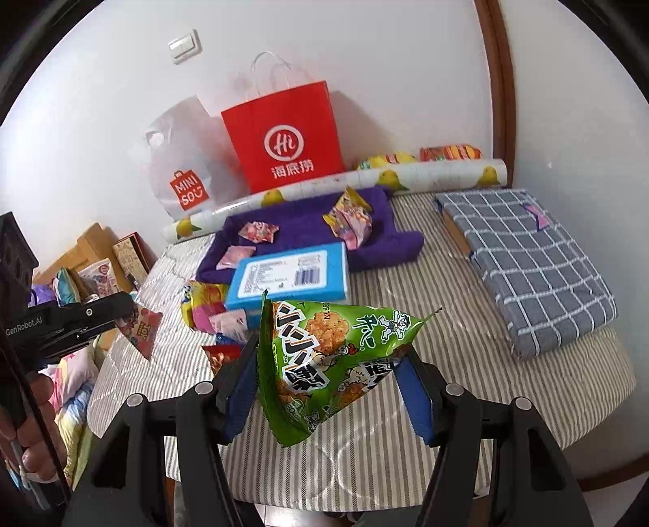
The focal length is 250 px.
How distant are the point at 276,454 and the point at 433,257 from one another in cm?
34.0

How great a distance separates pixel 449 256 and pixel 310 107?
38.8cm

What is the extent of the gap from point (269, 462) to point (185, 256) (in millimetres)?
499

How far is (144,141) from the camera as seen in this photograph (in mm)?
404

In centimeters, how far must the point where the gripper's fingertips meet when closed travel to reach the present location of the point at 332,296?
15.1

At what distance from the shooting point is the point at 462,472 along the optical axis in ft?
0.131

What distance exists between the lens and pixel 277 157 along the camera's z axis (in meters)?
0.497

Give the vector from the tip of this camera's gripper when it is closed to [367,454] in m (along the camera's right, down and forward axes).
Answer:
(0.034, 0.132, 0.062)

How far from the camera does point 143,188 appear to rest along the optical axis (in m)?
0.626

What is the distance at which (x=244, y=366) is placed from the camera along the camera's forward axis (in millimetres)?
89

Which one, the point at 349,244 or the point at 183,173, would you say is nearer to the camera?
the point at 349,244

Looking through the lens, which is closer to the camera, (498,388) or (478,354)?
(498,388)

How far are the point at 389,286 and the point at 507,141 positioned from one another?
0.595m

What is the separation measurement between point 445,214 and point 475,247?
0.130 m

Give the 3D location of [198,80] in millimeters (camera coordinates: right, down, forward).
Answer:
(-341, -508, 432)

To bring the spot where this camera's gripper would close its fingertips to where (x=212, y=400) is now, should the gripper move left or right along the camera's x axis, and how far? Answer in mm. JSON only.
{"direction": "left", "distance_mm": 40}

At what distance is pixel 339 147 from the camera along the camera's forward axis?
49.2cm

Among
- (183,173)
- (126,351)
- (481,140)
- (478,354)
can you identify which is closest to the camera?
(478,354)

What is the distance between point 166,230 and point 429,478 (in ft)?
2.380

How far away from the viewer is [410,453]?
182 mm

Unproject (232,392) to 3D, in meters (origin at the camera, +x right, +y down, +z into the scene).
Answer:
(-0.033, 0.039, 0.074)

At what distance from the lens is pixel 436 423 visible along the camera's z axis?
62 millimetres

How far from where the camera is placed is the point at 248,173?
0.525 meters

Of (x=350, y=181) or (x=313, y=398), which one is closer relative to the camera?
(x=313, y=398)

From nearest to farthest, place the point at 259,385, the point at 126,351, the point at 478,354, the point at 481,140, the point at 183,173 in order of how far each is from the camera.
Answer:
the point at 259,385
the point at 478,354
the point at 126,351
the point at 183,173
the point at 481,140

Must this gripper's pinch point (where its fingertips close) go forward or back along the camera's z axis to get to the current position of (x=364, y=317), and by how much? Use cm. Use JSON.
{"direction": "back", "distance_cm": 3.5}

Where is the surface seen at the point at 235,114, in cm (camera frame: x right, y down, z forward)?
(-19.9, -34.1, 41.9)
